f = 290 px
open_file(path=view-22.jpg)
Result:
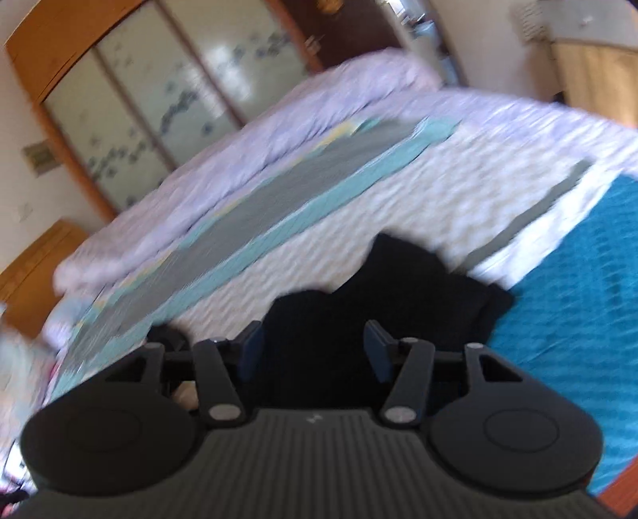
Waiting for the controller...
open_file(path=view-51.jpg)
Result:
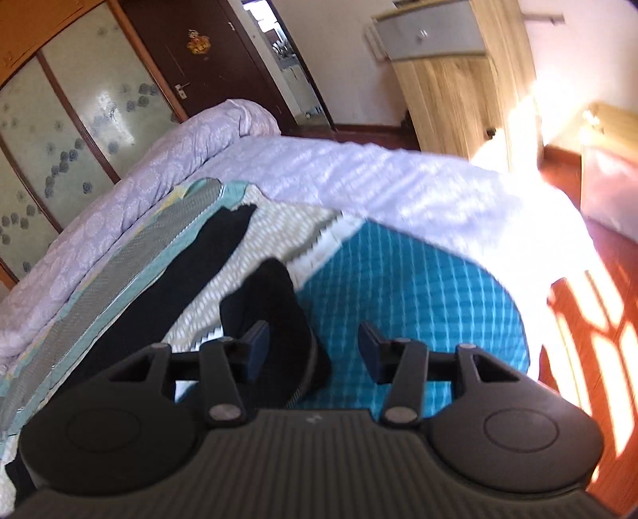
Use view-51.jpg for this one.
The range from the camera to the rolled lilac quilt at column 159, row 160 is 102.9cm.
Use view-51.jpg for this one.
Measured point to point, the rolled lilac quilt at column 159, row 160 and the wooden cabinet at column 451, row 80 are 106.9cm apart.
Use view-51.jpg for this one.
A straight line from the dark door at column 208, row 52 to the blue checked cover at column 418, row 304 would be 277.7cm long.
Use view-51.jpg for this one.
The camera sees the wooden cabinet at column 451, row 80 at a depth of 68.3cm.
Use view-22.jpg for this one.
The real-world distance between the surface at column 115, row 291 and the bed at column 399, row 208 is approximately 99.1cm.
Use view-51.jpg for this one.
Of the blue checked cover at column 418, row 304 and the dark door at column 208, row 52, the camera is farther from the dark door.
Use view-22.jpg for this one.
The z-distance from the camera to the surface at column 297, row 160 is 89.6cm.
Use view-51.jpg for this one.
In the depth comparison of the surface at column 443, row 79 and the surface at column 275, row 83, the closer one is the surface at column 443, row 79.
